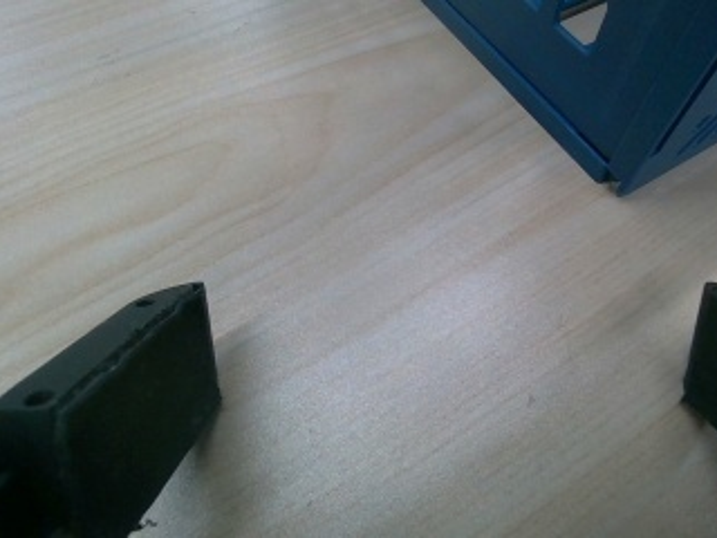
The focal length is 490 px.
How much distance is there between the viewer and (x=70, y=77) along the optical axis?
148mm

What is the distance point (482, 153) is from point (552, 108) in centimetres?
2.1

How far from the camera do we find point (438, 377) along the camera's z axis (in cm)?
10.0

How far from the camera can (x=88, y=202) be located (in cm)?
12.7

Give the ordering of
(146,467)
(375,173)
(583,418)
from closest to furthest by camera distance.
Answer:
1. (146,467)
2. (583,418)
3. (375,173)

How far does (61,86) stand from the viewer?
0.482 feet

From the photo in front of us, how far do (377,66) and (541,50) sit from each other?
4.8 centimetres

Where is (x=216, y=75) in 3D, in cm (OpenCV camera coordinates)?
(-4.1, -5.7, 14.5)

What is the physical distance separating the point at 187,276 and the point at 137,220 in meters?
0.02

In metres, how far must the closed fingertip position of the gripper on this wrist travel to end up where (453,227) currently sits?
0.02

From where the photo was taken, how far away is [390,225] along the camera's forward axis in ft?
0.39

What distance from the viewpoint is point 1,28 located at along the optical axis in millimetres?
160

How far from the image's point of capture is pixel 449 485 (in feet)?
0.30

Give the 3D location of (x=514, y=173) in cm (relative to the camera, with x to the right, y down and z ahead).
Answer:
(4.0, -2.4, 12.1)

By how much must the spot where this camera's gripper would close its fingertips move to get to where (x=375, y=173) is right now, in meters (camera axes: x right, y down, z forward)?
(-0.016, -0.031, 0.014)

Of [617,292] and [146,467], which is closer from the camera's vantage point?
[146,467]

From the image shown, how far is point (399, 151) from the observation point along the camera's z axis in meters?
0.13

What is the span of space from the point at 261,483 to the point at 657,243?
102 mm

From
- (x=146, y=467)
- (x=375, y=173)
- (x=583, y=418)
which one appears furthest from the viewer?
(x=375, y=173)

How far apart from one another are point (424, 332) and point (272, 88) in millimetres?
84

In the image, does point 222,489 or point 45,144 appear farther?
point 45,144

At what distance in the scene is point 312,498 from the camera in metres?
0.09

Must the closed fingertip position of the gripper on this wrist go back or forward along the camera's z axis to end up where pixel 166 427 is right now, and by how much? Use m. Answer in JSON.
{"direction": "back", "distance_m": 0.036}

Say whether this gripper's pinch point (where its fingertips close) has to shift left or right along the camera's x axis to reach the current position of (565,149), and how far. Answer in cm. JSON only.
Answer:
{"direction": "right", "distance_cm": 3.5}

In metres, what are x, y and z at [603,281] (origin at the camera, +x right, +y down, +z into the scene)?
(0.056, 0.003, 0.106)

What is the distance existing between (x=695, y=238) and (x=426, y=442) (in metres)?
0.08

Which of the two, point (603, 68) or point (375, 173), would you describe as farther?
point (375, 173)
